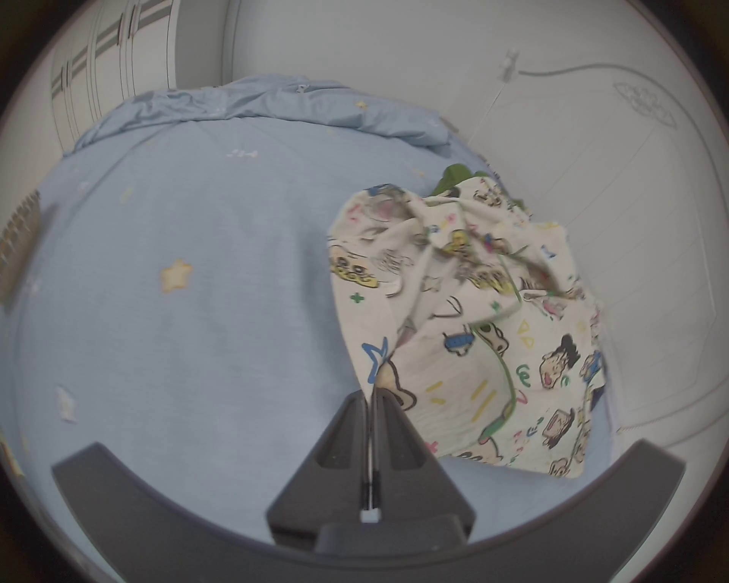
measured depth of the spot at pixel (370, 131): 420 millimeters
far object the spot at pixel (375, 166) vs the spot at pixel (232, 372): the spot at pixel (375, 166)
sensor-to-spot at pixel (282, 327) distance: 148 millimeters
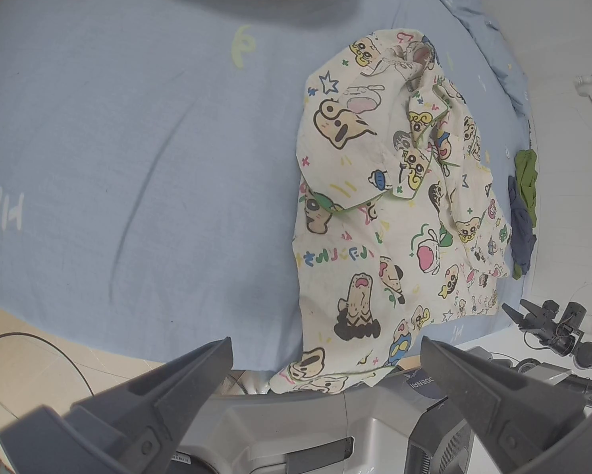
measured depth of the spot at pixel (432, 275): 220 millimeters
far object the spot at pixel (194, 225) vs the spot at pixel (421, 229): the spot at pixel (421, 229)
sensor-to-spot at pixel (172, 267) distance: 135 millimeters
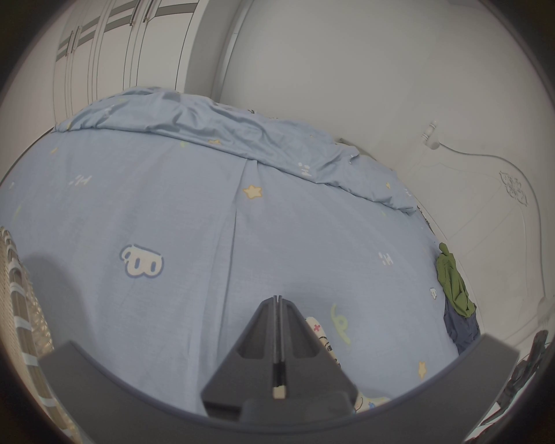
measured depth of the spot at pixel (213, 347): 102 millimeters
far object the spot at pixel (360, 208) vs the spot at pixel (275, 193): the spot at pixel (360, 208)
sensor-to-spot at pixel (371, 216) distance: 373 millimeters
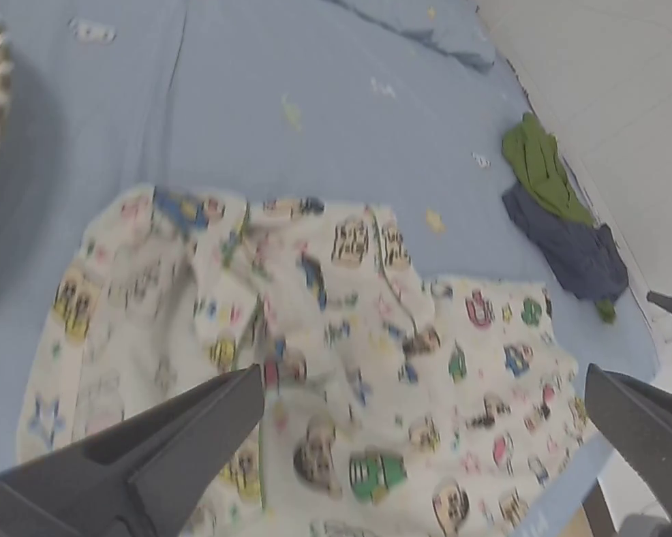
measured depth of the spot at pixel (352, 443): 282 millimeters
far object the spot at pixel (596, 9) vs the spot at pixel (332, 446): the spot at pixel (596, 9)
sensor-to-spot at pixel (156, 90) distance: 311 millimeters
